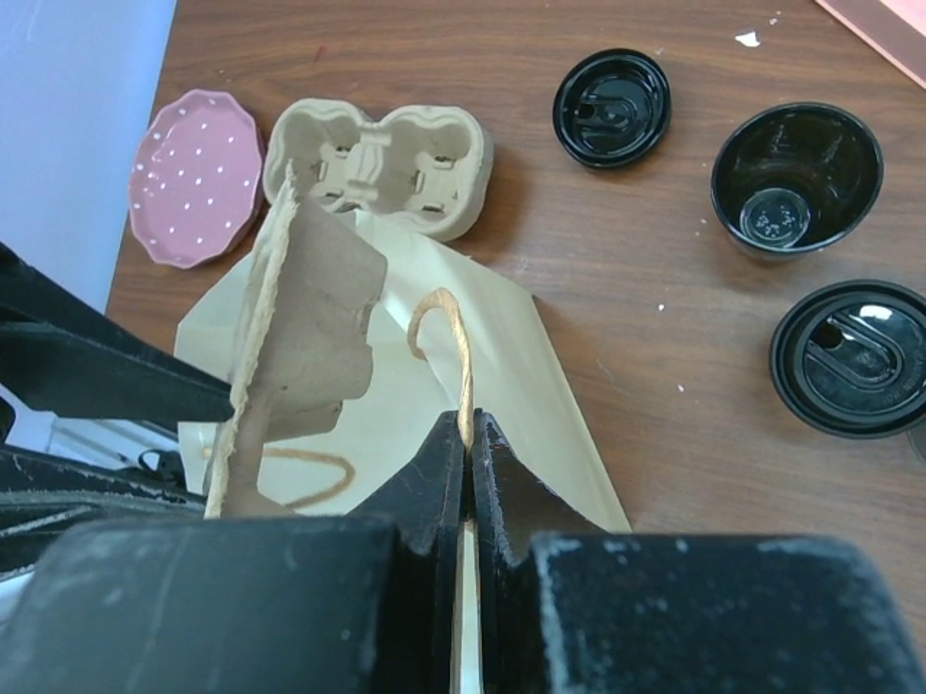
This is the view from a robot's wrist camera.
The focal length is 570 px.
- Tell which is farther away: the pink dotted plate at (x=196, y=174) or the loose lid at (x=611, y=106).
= pink dotted plate
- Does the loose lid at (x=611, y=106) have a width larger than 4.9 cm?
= yes
